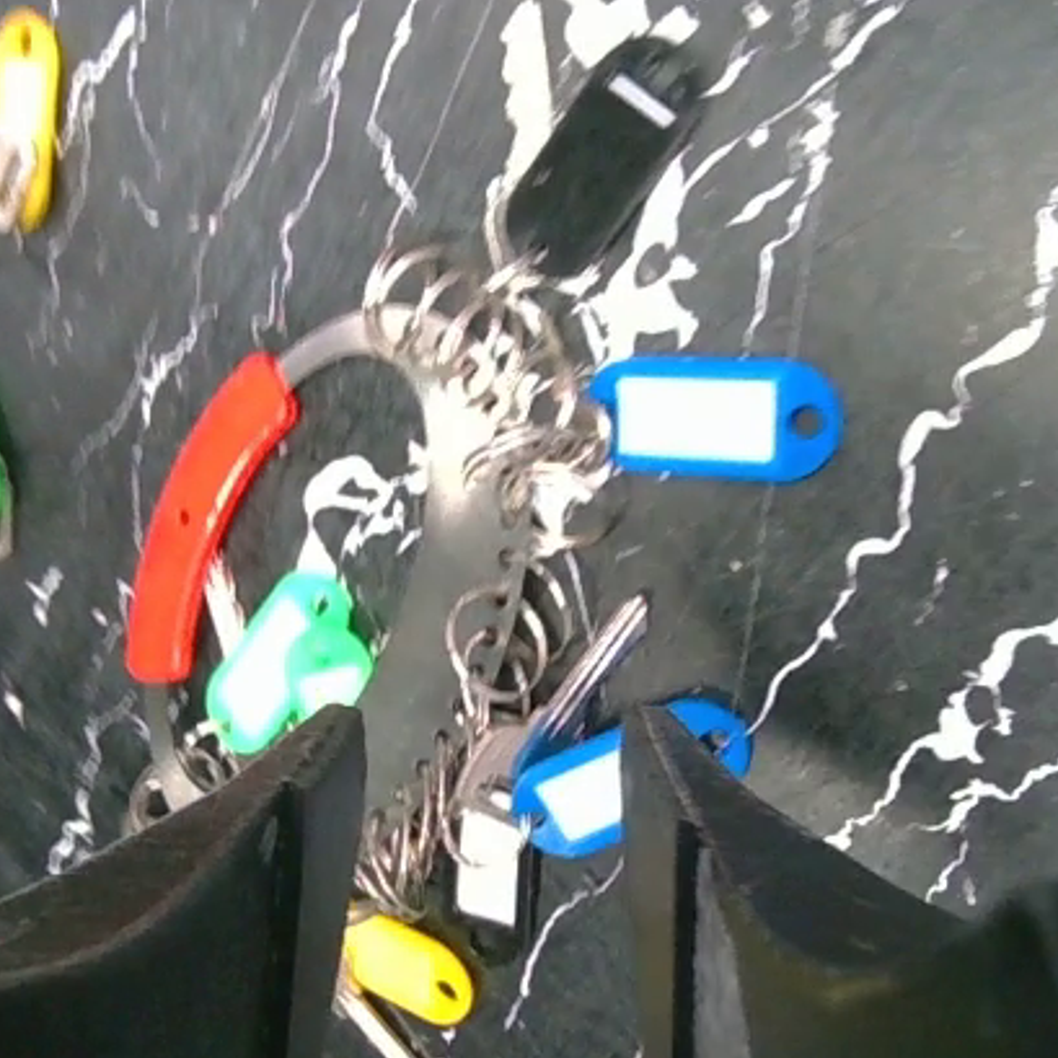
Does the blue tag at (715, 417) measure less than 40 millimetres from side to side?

Yep

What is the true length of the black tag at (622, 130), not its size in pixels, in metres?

About 0.046 metres

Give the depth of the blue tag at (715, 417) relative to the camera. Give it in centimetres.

About 20.5 centimetres

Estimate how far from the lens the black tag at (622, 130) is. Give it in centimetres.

About 20.8 centimetres

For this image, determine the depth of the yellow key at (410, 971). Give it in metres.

About 0.250 metres

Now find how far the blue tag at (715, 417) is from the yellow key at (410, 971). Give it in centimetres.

About 13.9 centimetres

